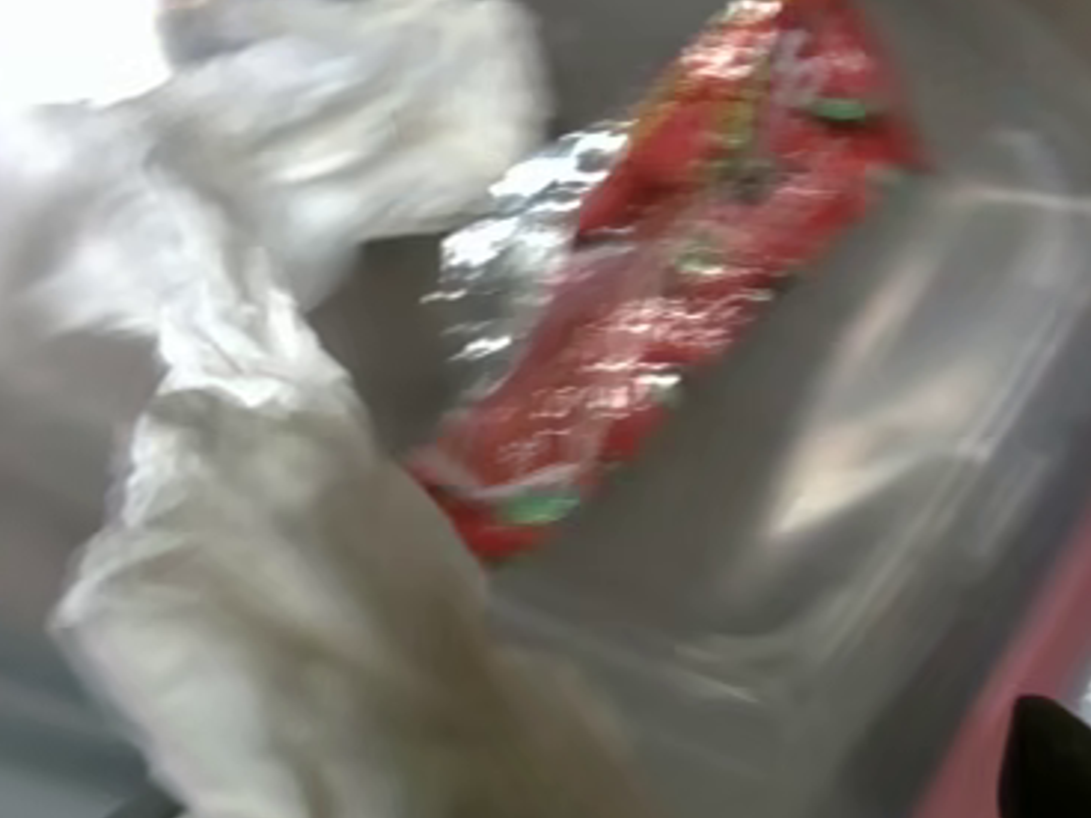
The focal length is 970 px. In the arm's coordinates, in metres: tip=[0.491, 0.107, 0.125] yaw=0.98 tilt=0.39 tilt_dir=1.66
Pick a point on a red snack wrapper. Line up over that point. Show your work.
Red snack wrapper: at (676, 257)
Spot straight below the gripper: (506, 456)
Offset right in the image ≈ 0.035 m
Offset up in the image ≈ 0.041 m
Image right, in the arm's axes = (cos(yaw), sin(yaw)) = (cos(0.98), sin(0.98)) = (0.557, 0.830)
Image up, in the arm's axes = (-sin(yaw), cos(yaw)) = (-0.830, 0.557)
Move = offset right · image right + offset up · image up = 0.035 · (0.557, 0.830) + 0.041 · (-0.830, 0.557) = (-0.015, 0.052) m
Goal = tip + move = (0.491, 0.107) + (-0.015, 0.052) = (0.476, 0.159) m
Distance to move = √((-0.015)² + 0.052²) = 0.054 m
Already lined up (within 0.02 m)? 0.054 ≥ 0.02, so no
